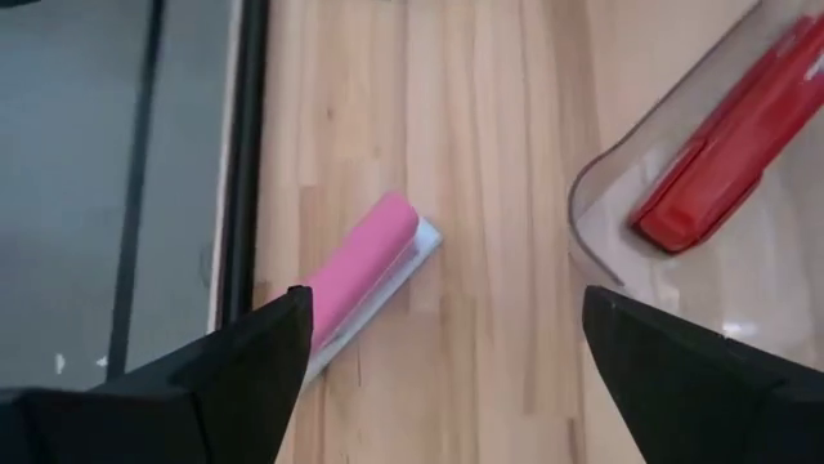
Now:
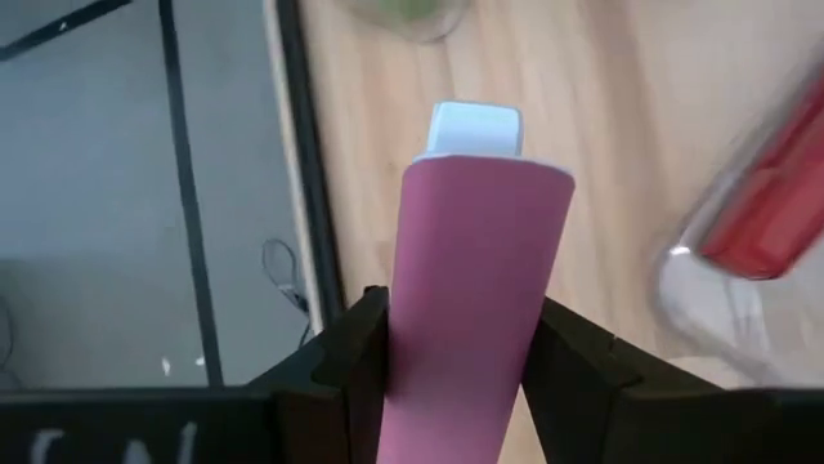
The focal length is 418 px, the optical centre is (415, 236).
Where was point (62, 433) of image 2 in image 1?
on the gripper
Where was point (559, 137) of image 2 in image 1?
[502, 102]
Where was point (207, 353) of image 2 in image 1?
[113, 354]
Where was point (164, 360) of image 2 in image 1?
[59, 358]
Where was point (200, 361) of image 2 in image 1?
[102, 362]
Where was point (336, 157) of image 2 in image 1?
[276, 98]
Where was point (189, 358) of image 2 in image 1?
[90, 358]
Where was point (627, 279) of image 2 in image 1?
[552, 249]
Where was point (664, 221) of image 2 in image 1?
[595, 194]
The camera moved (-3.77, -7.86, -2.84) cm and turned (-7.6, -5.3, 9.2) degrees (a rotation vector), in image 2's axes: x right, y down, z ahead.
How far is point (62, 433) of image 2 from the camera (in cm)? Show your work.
In image 1: it moves with the camera, so can't triangulate
Depth by eye ≈ 3.5 cm
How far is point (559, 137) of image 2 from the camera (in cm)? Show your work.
In image 1: (502, 102)
Lens distortion: small
Without the rotation = (502, 102) rotated by (7.6, 5.3, -9.2) degrees = (520, 17)
Disparity in y = 17 - 137 = -120 px
Pixels from centre = 17 - 236 = -219 px
Depth = (focal length · move down - pixels from centre · move ahead) / disparity = (418 · (-7.86) - (-219) · (-2.84)) / (-120) = (-3285.48 - 621.96) / (-120) = -3907.44 / (-120) = 32.6 cm
